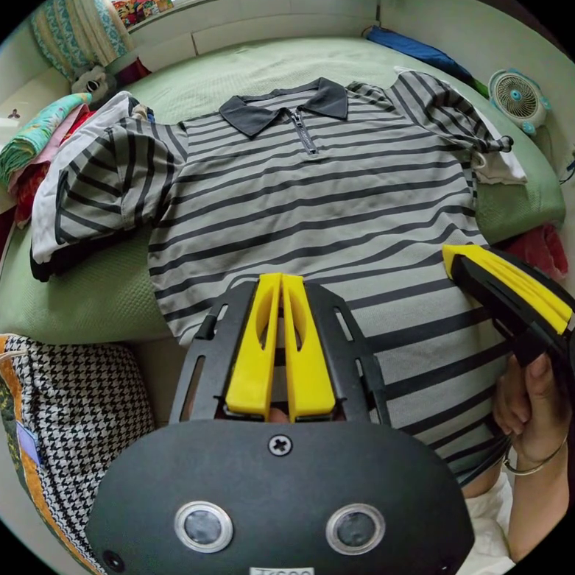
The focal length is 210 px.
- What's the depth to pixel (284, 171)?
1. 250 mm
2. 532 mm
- 1. 250 mm
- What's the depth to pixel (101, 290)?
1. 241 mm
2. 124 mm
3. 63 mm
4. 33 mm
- 1. 241 mm
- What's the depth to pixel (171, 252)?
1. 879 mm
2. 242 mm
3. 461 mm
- 2. 242 mm
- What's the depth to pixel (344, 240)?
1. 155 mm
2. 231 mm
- 2. 231 mm
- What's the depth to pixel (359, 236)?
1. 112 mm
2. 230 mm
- 2. 230 mm
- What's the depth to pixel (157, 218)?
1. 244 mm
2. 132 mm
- 1. 244 mm
